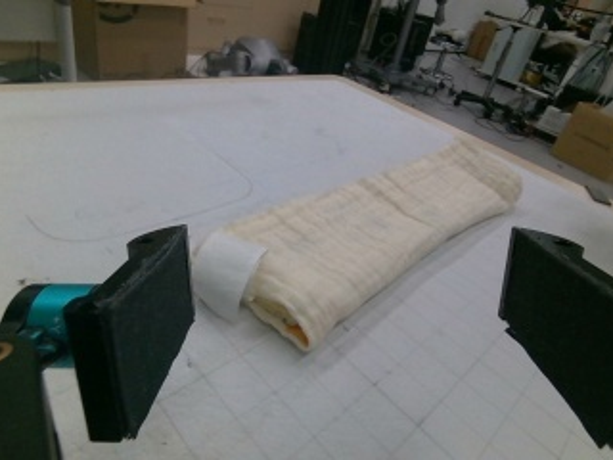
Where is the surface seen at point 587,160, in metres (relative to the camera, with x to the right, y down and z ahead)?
(1.856, -0.463, 2.728)

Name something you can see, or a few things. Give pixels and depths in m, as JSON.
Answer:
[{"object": "cloth", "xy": [370, 238], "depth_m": 0.252}]

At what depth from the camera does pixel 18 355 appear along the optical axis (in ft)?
0.207

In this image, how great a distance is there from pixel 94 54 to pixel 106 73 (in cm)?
10.3

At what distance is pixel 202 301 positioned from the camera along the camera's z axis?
0.675ft

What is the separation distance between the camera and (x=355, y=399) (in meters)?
0.178

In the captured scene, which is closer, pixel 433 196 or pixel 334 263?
pixel 334 263

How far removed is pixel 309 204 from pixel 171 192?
0.311ft

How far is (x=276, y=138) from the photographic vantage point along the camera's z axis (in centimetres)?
39.5

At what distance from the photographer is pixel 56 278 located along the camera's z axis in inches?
7.78

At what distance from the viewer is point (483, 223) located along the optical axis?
344 millimetres

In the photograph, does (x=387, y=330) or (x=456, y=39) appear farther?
(x=456, y=39)

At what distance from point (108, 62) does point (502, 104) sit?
9.364ft

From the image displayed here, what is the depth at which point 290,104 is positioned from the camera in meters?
0.491

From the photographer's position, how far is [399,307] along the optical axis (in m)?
0.233

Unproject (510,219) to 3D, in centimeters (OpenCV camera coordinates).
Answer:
(17.9, -0.9, 36.3)

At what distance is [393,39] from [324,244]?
4018mm

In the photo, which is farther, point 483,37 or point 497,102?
point 483,37
